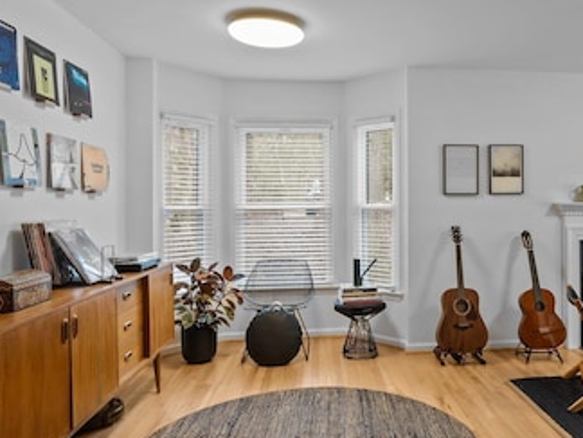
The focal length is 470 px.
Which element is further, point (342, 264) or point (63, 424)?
point (342, 264)

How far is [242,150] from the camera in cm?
495

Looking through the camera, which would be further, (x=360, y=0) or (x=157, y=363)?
(x=157, y=363)

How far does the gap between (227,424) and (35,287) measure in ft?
4.46

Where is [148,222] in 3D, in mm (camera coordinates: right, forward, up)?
(-1186, 4436, -42)

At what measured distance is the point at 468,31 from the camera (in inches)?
132

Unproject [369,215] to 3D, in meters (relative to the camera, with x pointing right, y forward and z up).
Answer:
(0.83, 4.72, 0.03)

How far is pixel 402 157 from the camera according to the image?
4.32m

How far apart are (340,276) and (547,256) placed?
2.06 m

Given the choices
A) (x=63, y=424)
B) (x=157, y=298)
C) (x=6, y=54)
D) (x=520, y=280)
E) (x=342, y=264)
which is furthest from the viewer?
(x=342, y=264)

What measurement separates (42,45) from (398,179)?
282 cm

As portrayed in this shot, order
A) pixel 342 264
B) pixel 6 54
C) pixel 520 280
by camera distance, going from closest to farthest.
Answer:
pixel 6 54, pixel 520 280, pixel 342 264

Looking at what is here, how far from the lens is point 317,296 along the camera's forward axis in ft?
16.0

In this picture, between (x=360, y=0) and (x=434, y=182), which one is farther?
(x=434, y=182)

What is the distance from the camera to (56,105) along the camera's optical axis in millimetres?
3353

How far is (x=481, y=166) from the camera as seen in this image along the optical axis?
419 centimetres

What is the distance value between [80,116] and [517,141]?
3.59m

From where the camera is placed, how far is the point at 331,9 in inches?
123

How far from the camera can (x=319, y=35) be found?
3590 millimetres

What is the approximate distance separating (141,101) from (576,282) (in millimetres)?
4269

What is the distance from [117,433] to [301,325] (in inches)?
70.4

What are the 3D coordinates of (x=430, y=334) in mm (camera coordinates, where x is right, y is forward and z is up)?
(1318, 4191, -1076)

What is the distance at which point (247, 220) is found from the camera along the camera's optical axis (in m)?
4.93
